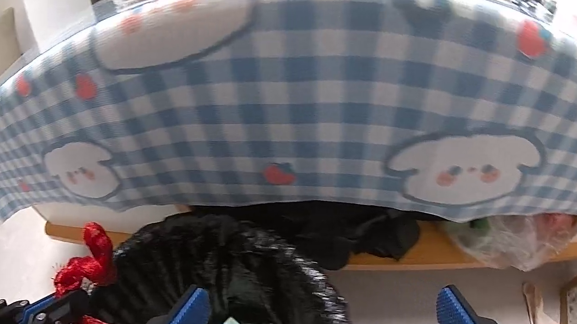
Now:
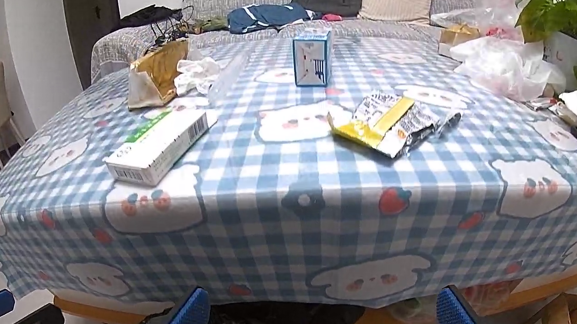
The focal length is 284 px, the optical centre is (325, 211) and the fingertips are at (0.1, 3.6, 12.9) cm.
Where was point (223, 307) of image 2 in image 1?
[246, 210]
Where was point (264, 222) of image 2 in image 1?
[352, 30]
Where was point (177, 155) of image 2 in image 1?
out of view
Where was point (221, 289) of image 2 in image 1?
[250, 174]
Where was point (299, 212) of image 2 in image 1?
[412, 17]
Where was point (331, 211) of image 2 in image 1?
[459, 26]
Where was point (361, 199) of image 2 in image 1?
[498, 20]
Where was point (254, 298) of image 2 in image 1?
[296, 192]
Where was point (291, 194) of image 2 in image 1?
out of view
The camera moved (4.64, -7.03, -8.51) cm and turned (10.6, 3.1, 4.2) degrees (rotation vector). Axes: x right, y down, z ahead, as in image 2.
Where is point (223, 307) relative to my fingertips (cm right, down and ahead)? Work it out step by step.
Match in image 1: (246, 210)
Lens distortion: too large to triangulate
Estimated depth ≈ 33.3 cm
Right of the camera ≈ -13.2 cm
Down from the camera ≈ 12.5 cm
Offset = (right, down, depth) − fingertips = (-13.2, 12.5, 33.3) − (0.1, 3.6, 12.9) = (-13.3, 8.9, 20.4) cm
Would the fingertips close on that exact spot? no
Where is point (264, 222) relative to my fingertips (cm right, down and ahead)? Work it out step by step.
Match in image 1: (352, 30)
Lens distortion: too large to triangulate
Estimated depth ≈ 20.9 cm
Right of the camera = (x − centre x) × depth / focal length = (264 − 325) × 20.9 / 284 = -4.5 cm
Down from the camera = (y − centre y) × depth / focal length = (222 − 211) × 20.9 / 284 = 0.8 cm
Offset = (right, down, depth) − fingertips = (-4.5, 0.8, 20.9) − (0.1, 3.6, 12.9) = (-4.6, -2.8, 8.0) cm
Would the fingertips close on that exact spot? no
